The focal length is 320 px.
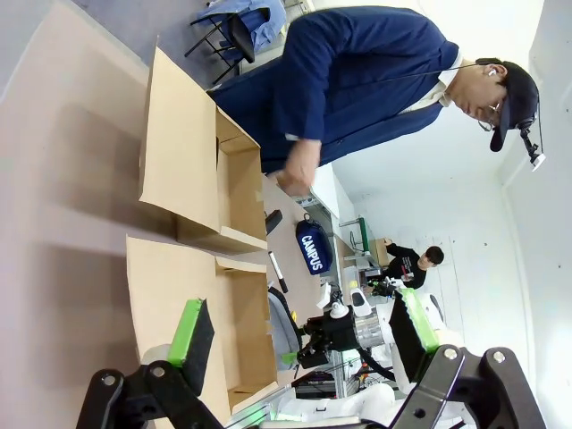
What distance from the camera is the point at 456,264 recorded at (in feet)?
10.542

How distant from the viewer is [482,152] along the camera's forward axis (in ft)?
10.043

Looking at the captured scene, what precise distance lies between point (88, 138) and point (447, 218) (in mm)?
3679

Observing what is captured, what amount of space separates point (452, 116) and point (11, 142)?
3.241 meters

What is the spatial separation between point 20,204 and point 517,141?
12.551 ft

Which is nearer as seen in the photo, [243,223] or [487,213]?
[243,223]

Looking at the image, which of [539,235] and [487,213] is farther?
[487,213]

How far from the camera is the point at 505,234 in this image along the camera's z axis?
3075 millimetres

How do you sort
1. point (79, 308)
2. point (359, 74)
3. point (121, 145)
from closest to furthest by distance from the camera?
point (79, 308) → point (121, 145) → point (359, 74)

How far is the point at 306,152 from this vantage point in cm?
64.9

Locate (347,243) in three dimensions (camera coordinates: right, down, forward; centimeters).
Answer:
(45.1, 18.0, 236.9)

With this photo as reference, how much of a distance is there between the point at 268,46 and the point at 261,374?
8.168 ft

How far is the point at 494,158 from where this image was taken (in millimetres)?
3120

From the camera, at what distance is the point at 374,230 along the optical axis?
368.3 cm

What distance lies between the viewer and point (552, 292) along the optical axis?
7.677 feet

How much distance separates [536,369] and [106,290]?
3935 millimetres

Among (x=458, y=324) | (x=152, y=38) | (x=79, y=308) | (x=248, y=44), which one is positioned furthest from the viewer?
(x=458, y=324)

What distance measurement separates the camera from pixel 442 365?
80 mm

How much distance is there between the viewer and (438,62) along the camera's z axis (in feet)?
2.150

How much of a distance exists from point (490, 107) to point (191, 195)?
0.734 metres

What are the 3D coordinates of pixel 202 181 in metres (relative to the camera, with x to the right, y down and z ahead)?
(-0.124, -0.055, 0.467)

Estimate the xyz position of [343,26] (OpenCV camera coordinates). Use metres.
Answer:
(0.117, -0.393, 0.575)

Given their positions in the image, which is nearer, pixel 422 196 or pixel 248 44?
pixel 248 44
